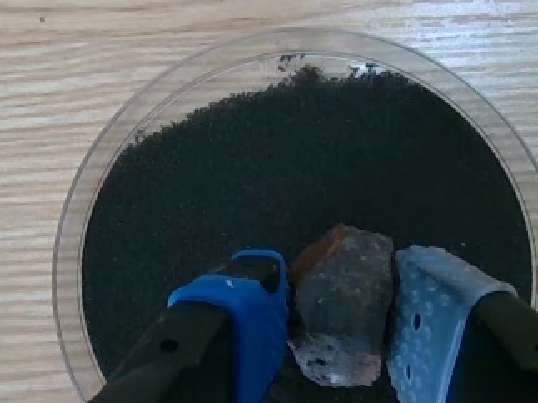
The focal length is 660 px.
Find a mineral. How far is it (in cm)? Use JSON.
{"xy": [343, 300], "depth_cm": 13.7}
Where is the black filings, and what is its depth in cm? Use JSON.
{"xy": [240, 184], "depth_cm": 12.7}
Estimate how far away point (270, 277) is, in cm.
12.9
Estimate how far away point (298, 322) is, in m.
0.142
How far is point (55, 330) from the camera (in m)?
0.131
